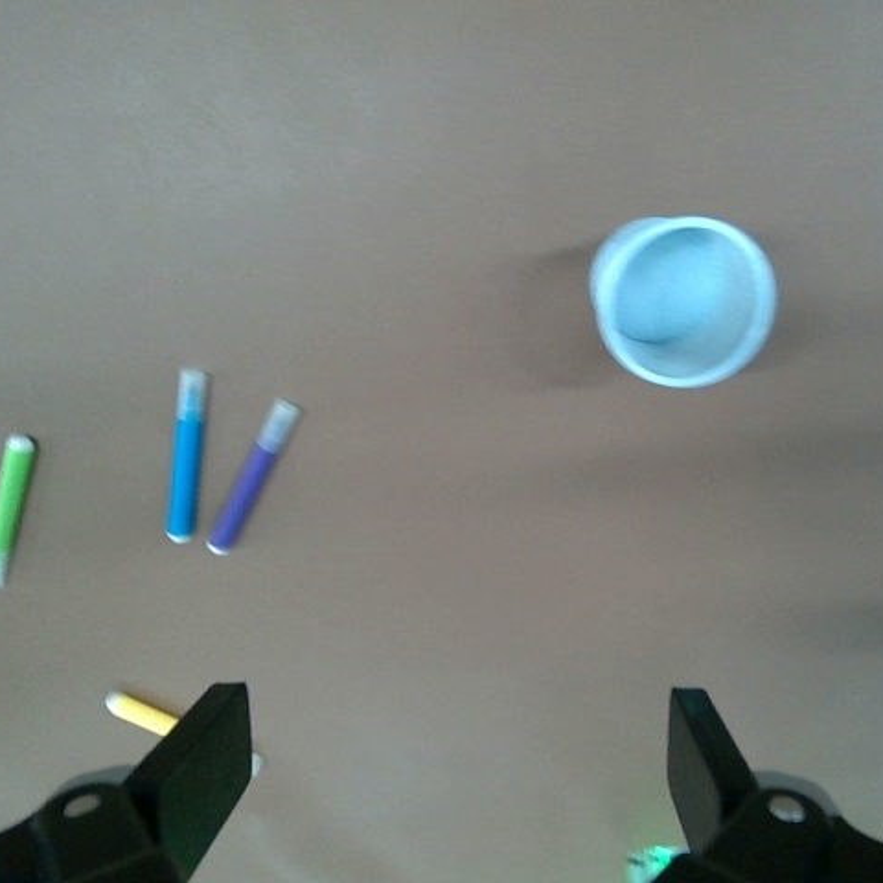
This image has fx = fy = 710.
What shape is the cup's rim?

The cup's rim is round.

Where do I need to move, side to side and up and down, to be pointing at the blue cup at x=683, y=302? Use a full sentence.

Along its own axes, the gripper should go toward the blue cup at x=683, y=302 by 4.9 inches right and 4.6 inches up.

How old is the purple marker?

Can't tell from the photo.

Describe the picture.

A light blue cup and several colored markers lie on a plain brownish-grey surface, with black gripper fingers at the bottom and a small bright green object partly hidden by the right one.

